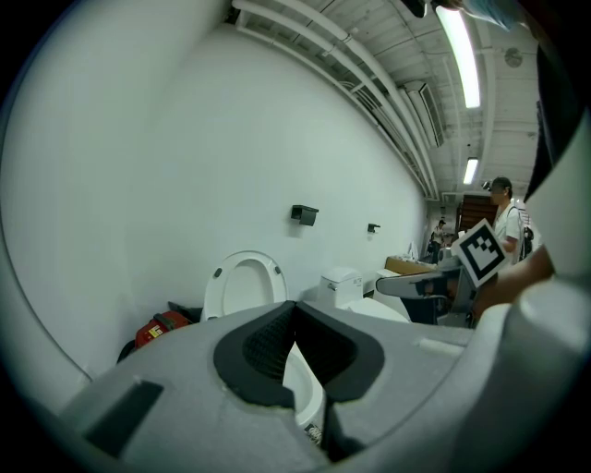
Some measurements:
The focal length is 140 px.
Of the raised seat at (243,283) and the spot at (402,281), the one in front from the camera's view is the spot at (402,281).
The photo places the spot at (355,208) at a depth of 1.48 m.
Given the spot at (357,278) and the spot at (386,125), the farther one from the lens is the spot at (386,125).
Measured from the camera, the spot at (343,228) is 1.39 m away.
The spot at (365,193) has a depth from the camera of 1.55 m.
The depth of the spot at (404,207) is 2.45 m.
